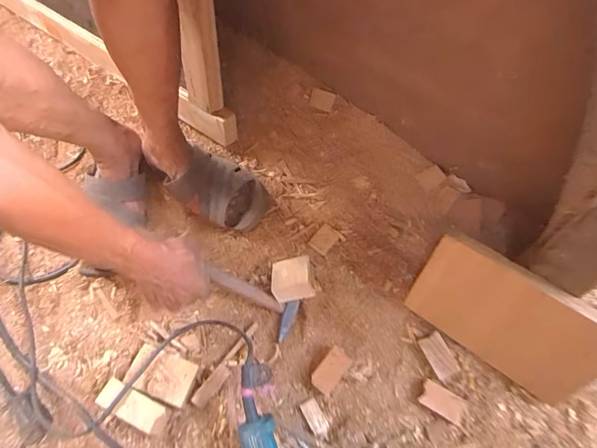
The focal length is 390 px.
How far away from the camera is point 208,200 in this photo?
69.8cm

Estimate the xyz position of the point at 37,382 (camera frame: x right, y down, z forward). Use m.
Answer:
(-0.386, 0.234, 0.572)

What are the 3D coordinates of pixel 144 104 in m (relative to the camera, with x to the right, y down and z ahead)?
(-0.236, -0.182, 0.592)

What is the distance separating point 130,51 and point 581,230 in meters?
0.582

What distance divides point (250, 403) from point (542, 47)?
0.528 meters

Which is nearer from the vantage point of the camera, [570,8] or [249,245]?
[570,8]

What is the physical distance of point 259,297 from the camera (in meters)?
0.618

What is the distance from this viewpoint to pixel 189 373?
575 mm

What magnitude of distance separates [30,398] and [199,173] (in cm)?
42.5

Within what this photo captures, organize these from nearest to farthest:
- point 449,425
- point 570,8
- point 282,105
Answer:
point 570,8 < point 449,425 < point 282,105

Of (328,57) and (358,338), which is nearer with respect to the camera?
(358,338)

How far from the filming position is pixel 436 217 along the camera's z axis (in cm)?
67.4

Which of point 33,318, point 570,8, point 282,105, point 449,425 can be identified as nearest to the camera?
point 570,8

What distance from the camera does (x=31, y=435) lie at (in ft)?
1.766

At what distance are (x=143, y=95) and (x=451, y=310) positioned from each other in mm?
552

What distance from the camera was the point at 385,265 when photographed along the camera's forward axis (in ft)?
2.143

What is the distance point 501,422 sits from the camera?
0.535m

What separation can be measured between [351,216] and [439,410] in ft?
1.080

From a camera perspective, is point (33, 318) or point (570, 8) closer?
point (570, 8)

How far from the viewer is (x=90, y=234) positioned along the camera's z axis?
0.382m

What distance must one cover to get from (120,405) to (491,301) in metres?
0.528

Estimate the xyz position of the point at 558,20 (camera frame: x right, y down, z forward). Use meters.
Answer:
(0.256, -0.200, 0.381)

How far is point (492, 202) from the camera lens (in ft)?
2.129
